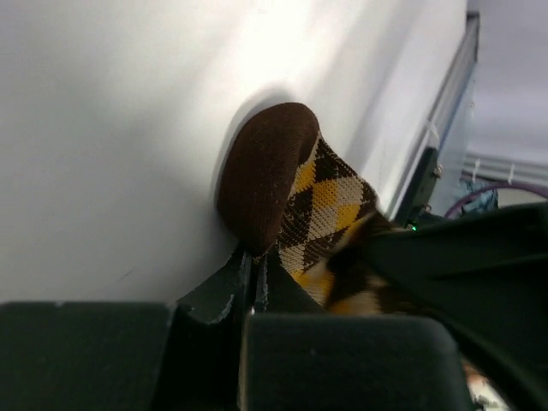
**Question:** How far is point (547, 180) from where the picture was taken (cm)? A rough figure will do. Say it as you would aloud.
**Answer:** Fifty-five centimetres.

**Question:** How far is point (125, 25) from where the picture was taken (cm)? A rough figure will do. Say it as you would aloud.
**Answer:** Nine centimetres.

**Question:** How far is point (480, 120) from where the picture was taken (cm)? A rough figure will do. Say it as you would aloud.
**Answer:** Fifty-five centimetres.

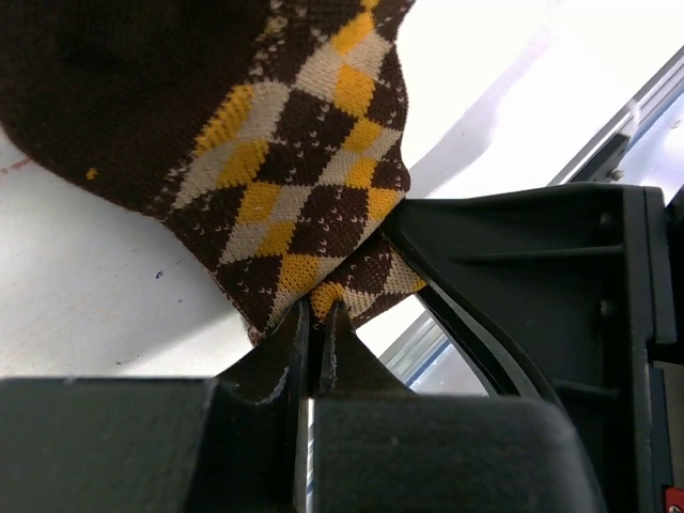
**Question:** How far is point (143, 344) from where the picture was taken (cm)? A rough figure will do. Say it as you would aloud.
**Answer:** Twelve centimetres.

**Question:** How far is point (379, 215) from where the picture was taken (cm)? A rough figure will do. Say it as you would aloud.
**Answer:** Fourteen centimetres.

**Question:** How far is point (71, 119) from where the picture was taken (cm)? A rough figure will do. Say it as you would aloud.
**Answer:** Seven centimetres.

